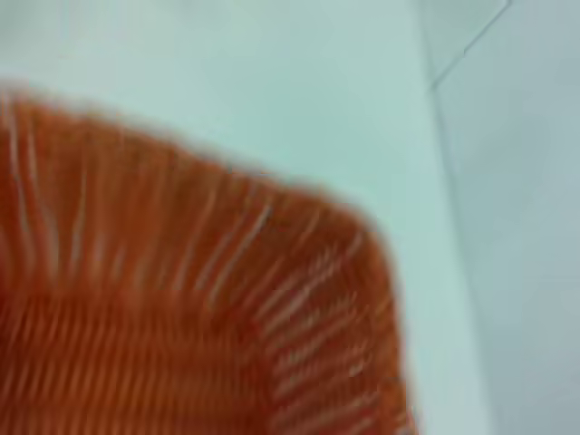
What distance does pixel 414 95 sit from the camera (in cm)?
52.5

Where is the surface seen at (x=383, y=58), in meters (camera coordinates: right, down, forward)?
(0.084, -0.153, 0.526)

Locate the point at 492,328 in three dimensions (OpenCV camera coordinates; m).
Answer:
(0.140, 0.078, 0.394)

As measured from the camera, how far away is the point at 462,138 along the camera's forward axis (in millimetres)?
489

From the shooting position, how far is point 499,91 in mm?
462

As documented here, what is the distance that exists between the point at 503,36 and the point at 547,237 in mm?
197

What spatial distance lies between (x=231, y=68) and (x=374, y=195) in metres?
0.147

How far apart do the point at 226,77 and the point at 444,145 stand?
0.218 metres

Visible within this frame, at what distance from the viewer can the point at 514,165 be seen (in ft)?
1.387

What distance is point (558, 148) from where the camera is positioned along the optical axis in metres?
0.390

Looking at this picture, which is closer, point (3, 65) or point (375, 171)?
point (3, 65)

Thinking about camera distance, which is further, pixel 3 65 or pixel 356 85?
pixel 356 85

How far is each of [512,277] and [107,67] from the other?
1.014ft

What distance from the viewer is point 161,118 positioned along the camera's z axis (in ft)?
1.178

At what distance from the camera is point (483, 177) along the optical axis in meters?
0.450

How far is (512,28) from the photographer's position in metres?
0.467

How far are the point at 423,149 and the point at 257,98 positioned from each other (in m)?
0.168

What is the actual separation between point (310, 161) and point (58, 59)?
180 mm

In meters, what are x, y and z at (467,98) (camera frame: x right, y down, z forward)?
(0.154, -0.109, 0.499)

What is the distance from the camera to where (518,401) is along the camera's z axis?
356 mm
